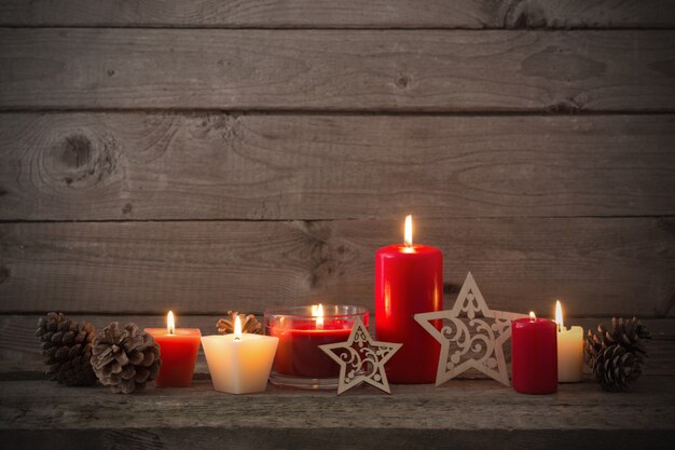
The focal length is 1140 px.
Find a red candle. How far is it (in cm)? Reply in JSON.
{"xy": [408, 300], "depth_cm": 118.5}
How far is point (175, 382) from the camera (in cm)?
119.5
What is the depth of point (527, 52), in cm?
137.2
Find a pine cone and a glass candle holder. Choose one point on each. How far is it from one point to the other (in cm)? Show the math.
Pine cone: pixel (67, 350), depth ~ 118.6 cm
Glass candle holder: pixel (307, 342), depth ~ 116.7 cm
Difference across the image ~ 25.1 cm
Depth difference = 118.6 - 116.7 = 1.9 cm
Straight-line distance = sqrt(difference across the image**2 + depth difference**2) = sqrt(25.1**2 + 1.9**2) = 25.2 cm
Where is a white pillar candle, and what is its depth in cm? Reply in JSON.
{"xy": [568, 350], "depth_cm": 119.6}
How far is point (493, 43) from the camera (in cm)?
137.1
